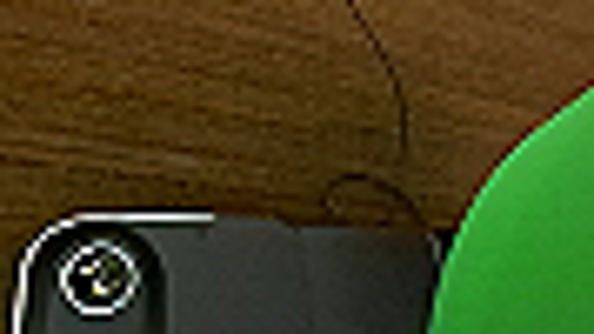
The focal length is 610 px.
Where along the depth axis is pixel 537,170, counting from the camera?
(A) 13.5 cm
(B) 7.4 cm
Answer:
A
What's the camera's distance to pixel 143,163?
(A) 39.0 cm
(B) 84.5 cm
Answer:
B
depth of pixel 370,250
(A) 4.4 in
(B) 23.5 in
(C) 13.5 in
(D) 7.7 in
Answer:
B
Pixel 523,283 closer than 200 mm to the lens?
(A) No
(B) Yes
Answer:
B
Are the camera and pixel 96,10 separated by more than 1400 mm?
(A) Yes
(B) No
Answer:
B
